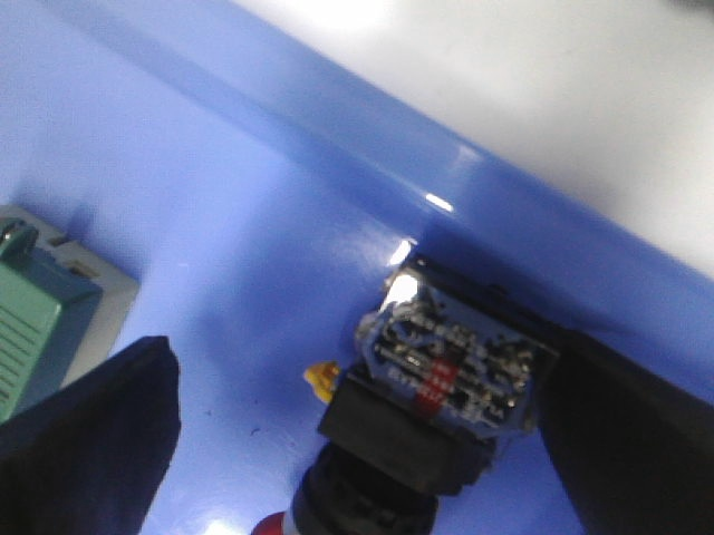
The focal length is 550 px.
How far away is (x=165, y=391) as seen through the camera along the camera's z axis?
9.9cm

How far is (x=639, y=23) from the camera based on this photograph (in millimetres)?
120

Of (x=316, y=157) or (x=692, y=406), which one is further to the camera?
(x=316, y=157)

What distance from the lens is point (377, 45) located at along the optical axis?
13.3 centimetres

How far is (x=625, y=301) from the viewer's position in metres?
0.098

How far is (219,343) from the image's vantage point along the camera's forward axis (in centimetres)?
14.7

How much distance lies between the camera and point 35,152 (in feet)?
0.504

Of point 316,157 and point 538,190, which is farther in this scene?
point 316,157

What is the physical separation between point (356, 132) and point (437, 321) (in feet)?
0.130

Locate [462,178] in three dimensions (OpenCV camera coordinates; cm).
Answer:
(1.9, -1.2, 10.2)

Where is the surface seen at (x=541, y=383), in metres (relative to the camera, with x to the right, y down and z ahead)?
(0.034, 0.026, 0.102)

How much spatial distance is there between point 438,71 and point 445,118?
0.011 m

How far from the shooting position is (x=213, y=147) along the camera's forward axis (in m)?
0.142

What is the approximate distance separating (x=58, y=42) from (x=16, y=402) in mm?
94

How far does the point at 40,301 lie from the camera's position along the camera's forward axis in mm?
123

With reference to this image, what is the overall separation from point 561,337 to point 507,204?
28 millimetres

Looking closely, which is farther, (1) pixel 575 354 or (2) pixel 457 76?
(2) pixel 457 76

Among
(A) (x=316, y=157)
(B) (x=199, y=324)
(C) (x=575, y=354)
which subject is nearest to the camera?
(C) (x=575, y=354)

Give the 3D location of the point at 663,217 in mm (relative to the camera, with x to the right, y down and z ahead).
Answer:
(68, -6, 123)

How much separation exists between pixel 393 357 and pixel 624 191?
0.066m

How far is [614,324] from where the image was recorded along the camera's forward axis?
10.1cm

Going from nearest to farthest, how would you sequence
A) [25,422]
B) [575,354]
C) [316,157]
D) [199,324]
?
[25,422]
[575,354]
[316,157]
[199,324]

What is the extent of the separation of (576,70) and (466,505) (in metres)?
0.107
